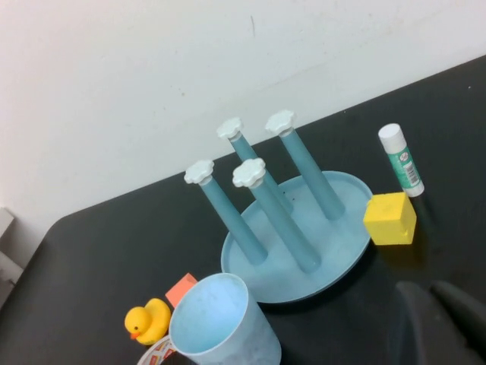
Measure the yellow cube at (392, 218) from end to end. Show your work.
Actual span ≈ 4.7 cm
Edge pixels: (363, 219), (416, 218)
Span in the image = √((416 - 363)² + (219 - 218)²) = 53 px
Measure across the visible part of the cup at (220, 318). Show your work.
Actual span ≈ 7.5 cm
Edge pixels: (171, 318), (266, 318)
Span in the image = 266 - 171 = 95 px
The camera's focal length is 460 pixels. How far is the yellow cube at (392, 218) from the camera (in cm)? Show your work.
Distance = focal length × actual span / span in the image = 460 × 4.7 / 53 = 40.8 cm
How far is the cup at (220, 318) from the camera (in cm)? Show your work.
Distance = focal length × actual span / span in the image = 460 × 7.5 / 95 = 36.3 cm
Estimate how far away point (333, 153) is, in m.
0.520
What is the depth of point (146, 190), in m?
0.736
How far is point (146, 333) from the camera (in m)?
0.456
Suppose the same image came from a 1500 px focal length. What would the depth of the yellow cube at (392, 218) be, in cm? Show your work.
Distance = focal length × actual span / span in the image = 1500 × 4.7 / 53 = 133.0 cm
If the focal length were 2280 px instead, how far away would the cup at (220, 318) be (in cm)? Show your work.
Distance = focal length × actual span / span in the image = 2280 × 7.5 / 95 = 180.0 cm
